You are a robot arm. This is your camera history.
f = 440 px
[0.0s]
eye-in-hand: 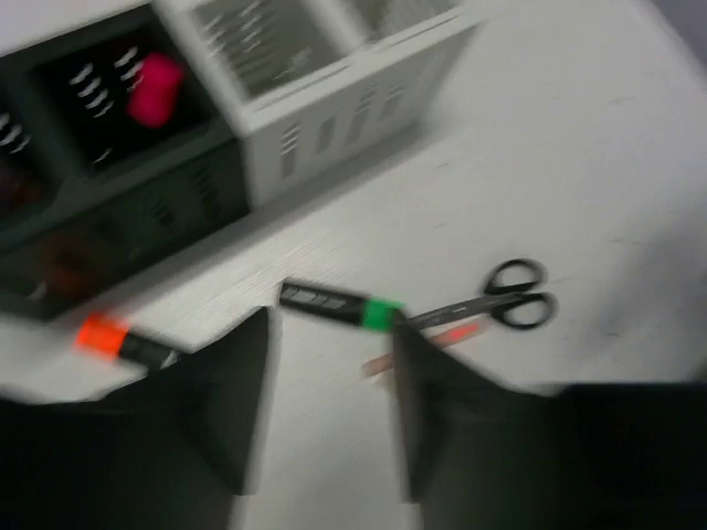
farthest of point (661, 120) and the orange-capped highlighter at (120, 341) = point (661, 120)
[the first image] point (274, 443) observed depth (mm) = 331
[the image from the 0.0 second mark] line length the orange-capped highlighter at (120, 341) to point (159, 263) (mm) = 67
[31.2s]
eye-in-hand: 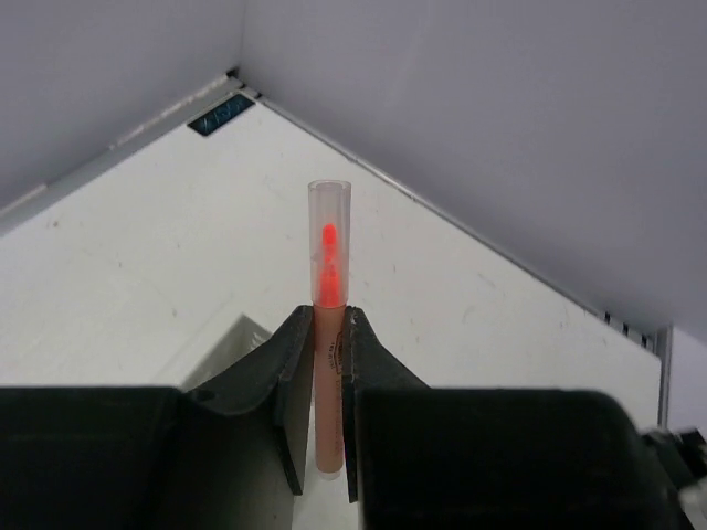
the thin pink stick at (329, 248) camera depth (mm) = 135
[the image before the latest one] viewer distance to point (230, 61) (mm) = 312
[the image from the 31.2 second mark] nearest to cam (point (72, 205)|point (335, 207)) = point (335, 207)
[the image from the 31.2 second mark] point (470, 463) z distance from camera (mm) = 31
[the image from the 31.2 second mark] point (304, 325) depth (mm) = 124
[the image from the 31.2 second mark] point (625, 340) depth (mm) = 572
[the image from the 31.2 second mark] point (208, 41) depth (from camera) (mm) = 578
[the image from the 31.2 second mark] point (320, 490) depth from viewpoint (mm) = 372
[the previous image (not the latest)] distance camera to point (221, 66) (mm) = 253
